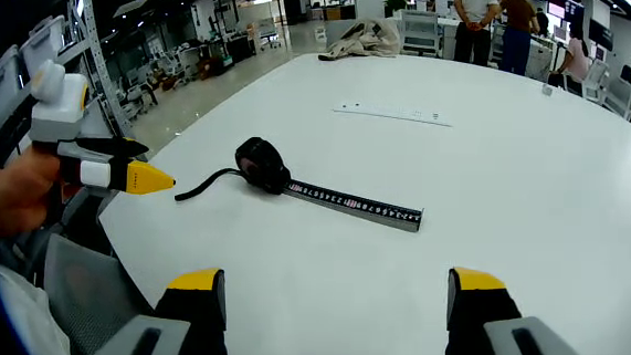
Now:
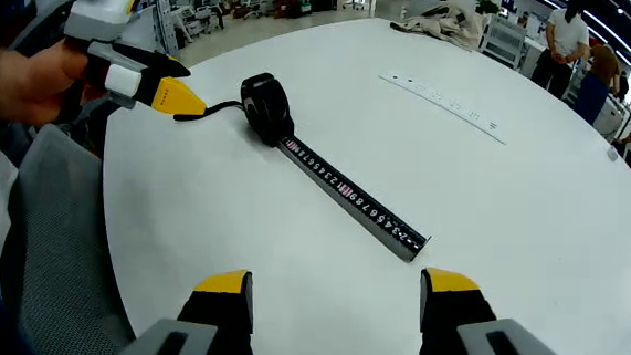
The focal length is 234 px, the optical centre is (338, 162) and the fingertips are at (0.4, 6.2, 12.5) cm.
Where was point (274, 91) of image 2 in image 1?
[267, 150]
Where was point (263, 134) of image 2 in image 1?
[267, 186]
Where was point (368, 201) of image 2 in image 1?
[371, 204]
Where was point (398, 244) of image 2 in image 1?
[403, 223]
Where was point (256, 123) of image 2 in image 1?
[258, 180]
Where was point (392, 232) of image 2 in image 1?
[397, 217]
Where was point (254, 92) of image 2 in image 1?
[252, 156]
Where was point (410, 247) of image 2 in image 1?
[413, 221]
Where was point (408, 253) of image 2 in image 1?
[413, 226]
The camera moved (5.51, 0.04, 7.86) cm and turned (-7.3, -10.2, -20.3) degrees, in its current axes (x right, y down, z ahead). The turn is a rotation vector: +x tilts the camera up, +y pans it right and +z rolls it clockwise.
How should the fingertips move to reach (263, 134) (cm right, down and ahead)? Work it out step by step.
Match in image 1: (267, 186)
Lens distortion: small
With the camera's turn undone = (267, 186) rotated by (7.3, 10.2, 20.3) degrees = (311, 138)
Shift in x = 311 − 263 = 48 px
Pixels from centre = 311 − 338 = -27 px
Depth = (focal length × move right − pixels from centre × move ahead) ÷ shift = (234 × 5.51 − (-27) × 7.86) ÷ 48 = (1289.34 − (-212.22)) ÷ 48 = 1501.56 ÷ 48 = 31.3 cm
Right of the camera ≈ -10.3 cm
Down from the camera ≈ -3.9 cm
From the fingertips = (right, down, depth) − fingertips = (-10.3, -3.9, 31.3) − (0.4, 6.2, 12.5) = (-10.7, -10.1, 18.8) cm
Would the fingertips close on that exact spot? no
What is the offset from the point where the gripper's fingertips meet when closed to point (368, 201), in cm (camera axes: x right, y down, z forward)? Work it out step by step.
Match in image 1: (371, 204)
Lens distortion: small
With the camera's turn undone = (371, 204) rotated by (7.3, 10.2, 20.3) degrees = (401, 192)
Shift in x = 401 − 368 = 33 px
Pixels from centre = 401 − 338 = 63 px
Depth = (focal length × move right − pixels from centre × move ahead) ÷ shift = (234 × 5.51 − 63 × 7.86) ÷ 33 = (1289.34 − 495.18) ÷ 33 = 794.16 ÷ 33 = 24.1 cm
Right of the camera = (x − centre x) × depth ÷ focal length = (368 − 338) × 24.1 ÷ 234 = 3.1 cm
Down from the camera = (y − centre y) × depth ÷ focal length = (201 − 162) × 24.1 ÷ 234 = 4.0 cm
From the fingertips = (right, down, depth) − fingertips = (3.1, 4.0, 24.1) − (0.4, 6.2, 12.5) = (2.7, -2.2, 11.6) cm
Would the fingertips close on that exact spot? no
